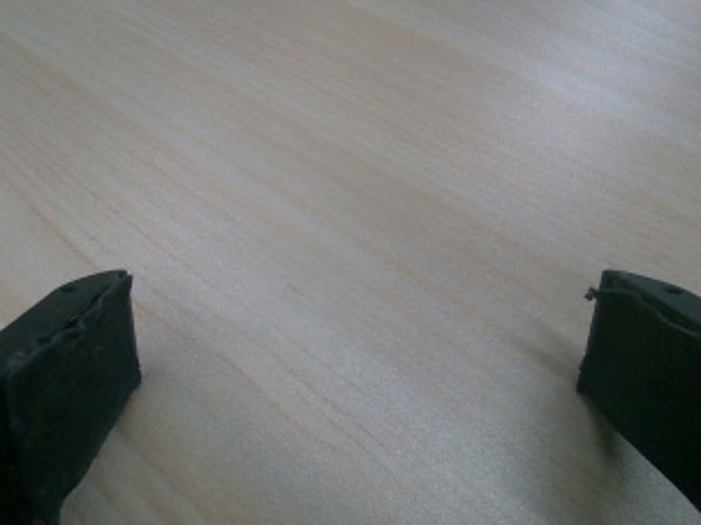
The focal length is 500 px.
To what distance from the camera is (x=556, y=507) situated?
3.57 inches

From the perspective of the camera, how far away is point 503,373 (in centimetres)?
10.3

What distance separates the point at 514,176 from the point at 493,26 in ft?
0.208

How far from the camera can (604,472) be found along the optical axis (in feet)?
0.310

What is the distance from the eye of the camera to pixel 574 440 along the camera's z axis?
0.097 m

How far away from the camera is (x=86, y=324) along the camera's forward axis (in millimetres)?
67

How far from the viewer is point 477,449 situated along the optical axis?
3.74 inches

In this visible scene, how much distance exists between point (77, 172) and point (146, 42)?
0.054m

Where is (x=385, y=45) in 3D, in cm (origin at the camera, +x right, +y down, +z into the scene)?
(1.0, -6.7, 15.6)

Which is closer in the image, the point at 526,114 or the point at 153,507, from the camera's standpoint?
the point at 153,507

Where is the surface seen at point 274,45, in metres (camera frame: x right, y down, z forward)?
(-0.024, -0.067, 0.153)

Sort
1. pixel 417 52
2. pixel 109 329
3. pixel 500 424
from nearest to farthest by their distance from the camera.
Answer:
pixel 109 329 < pixel 500 424 < pixel 417 52

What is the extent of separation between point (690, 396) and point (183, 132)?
0.397ft

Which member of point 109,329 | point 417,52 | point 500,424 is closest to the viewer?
point 109,329

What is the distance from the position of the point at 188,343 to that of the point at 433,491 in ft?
0.179

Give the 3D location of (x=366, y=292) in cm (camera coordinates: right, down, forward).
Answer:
(0.3, 0.7, 11.0)

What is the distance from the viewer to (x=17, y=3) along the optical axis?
6.26 inches

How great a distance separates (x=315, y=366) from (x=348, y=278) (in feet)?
0.070

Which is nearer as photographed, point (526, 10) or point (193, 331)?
point (193, 331)

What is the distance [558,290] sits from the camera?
4.47 inches

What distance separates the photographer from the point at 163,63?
5.75 inches

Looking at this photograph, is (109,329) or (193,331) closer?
(109,329)

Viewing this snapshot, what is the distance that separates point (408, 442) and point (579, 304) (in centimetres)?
4.9
